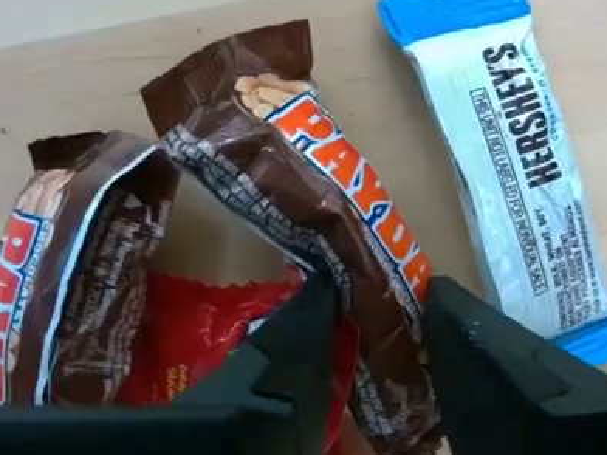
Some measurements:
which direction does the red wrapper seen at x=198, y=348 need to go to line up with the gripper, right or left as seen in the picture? Right
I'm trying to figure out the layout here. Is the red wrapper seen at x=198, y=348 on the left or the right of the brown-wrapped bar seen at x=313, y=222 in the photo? Left
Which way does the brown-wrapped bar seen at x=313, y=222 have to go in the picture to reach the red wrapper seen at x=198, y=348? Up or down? Down
